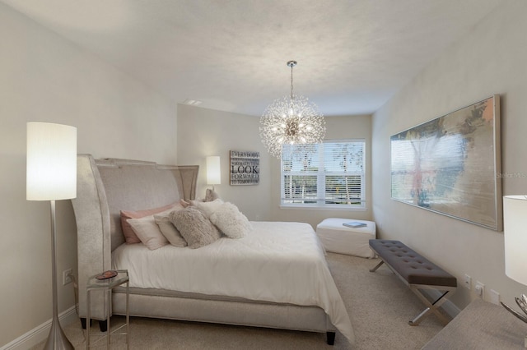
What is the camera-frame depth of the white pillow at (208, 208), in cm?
302.2
